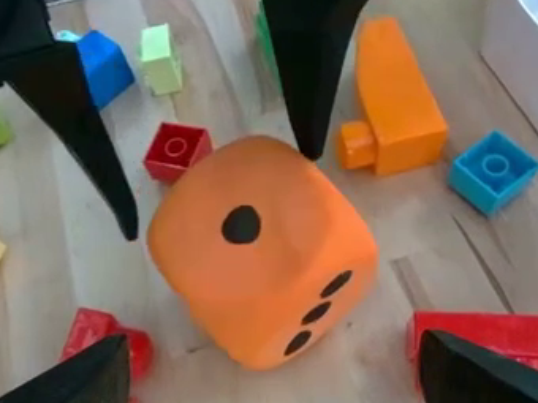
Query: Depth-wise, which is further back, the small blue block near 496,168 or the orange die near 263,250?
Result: the small blue block
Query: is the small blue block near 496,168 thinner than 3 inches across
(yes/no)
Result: yes
